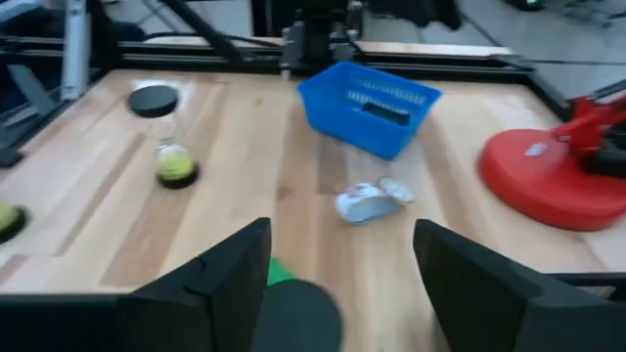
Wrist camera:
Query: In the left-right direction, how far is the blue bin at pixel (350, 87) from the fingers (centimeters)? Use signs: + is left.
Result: -4.4
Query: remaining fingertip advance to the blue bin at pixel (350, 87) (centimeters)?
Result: 39.6
